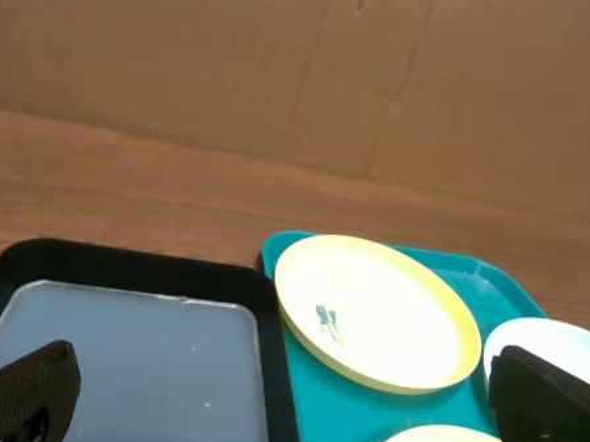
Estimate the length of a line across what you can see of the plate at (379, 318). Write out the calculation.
Physical size ≈ 18.0 cm
Edge pixels: (276, 266), (475, 365)
Apparent size = sqrt((475 - 276)^2 + (365 - 266)^2) = 222 px
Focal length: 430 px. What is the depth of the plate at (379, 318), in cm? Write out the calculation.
Distance from the camera = focal length * physical size / apparent size = 430 * 18.0 / 222 = 34.9 cm
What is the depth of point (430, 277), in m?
0.428
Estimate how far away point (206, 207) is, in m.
0.467
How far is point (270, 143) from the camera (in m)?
0.621
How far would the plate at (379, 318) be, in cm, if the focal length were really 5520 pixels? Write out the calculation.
Distance from the camera = focal length * physical size / apparent size = 5520 * 18.0 / 222 = 447.6 cm
